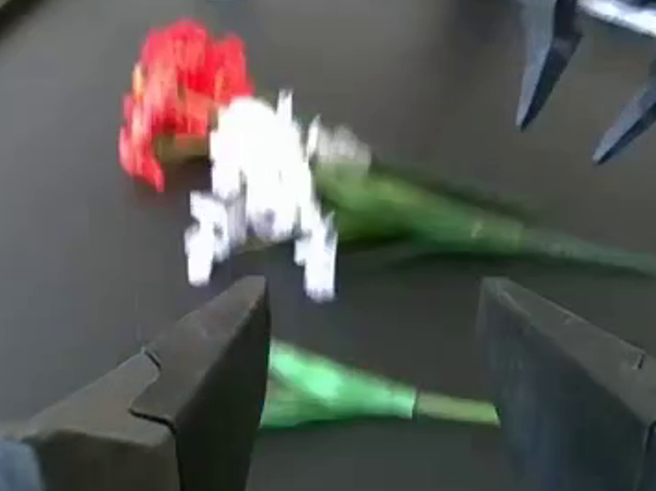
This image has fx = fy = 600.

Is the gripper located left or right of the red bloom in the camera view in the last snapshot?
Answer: right
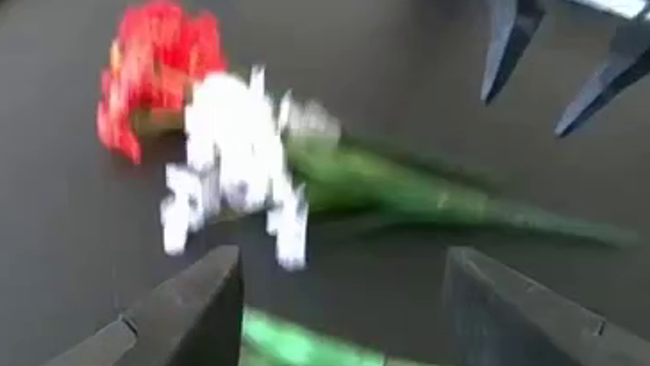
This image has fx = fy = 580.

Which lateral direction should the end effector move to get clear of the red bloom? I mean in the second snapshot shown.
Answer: right
